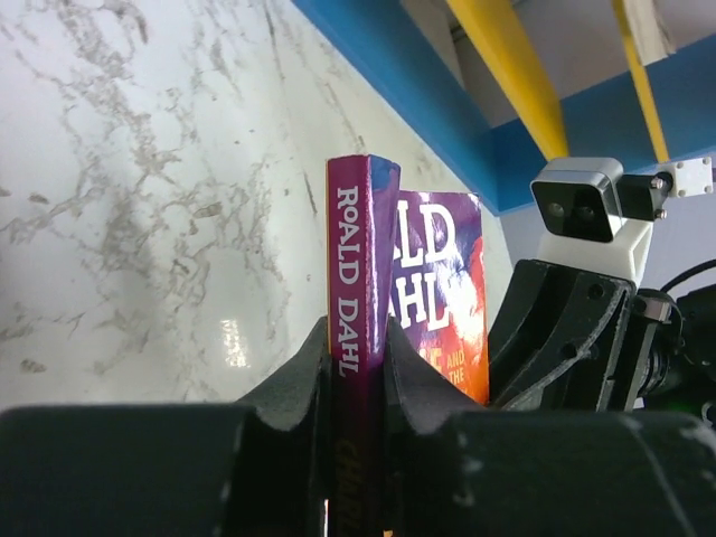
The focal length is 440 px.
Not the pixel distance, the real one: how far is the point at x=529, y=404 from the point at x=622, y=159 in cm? 62.6
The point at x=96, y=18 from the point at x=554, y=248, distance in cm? 32.7
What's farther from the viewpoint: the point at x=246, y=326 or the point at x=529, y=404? point at x=246, y=326
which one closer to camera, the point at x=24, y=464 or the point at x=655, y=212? point at x=24, y=464
